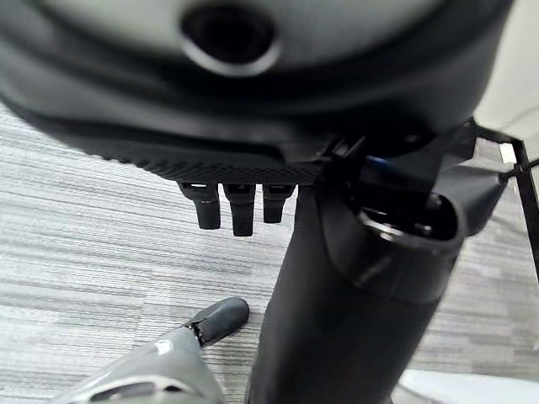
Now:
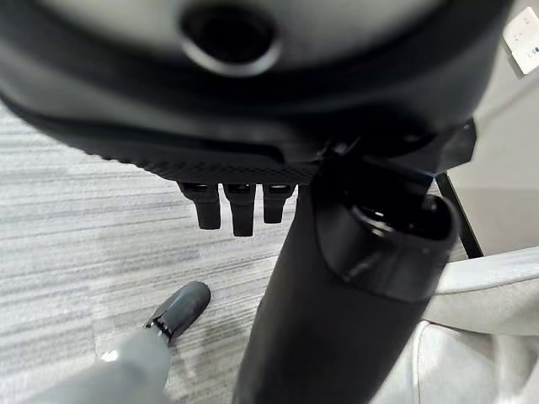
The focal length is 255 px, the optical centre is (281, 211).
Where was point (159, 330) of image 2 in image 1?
[195, 335]
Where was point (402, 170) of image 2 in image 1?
on the gripper
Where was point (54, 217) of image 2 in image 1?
[147, 199]
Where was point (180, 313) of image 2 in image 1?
[217, 325]
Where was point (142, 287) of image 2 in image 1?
[194, 285]
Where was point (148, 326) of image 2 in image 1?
[187, 325]
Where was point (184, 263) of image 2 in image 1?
[236, 275]
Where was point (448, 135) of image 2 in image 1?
on the gripper
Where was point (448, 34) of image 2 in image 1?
on the gripper
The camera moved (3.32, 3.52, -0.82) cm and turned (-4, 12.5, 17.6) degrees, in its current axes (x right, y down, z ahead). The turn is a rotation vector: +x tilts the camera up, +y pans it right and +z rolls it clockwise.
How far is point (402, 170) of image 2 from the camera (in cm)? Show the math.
Match in image 1: it moves with the camera, so can't triangulate
Depth: about 7.5 cm
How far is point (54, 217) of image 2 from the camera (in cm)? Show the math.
Match in image 1: (147, 199)
Lens distortion: small
With the camera's turn undone = (147, 199) rotated by (4, -12.5, -17.6) degrees = (67, 235)
Disparity in y = 235 - 217 = 18 px
Pixels from centre = 235 - 211 = 24 px
Depth = (focal length * move down - pixels from centre * move ahead) / disparity = (255 * 3.52 - 24 * (-0.82)) / 18 = (897.6 - (-19.68)) / 18 = 917.28 / 18 = 51.0 cm
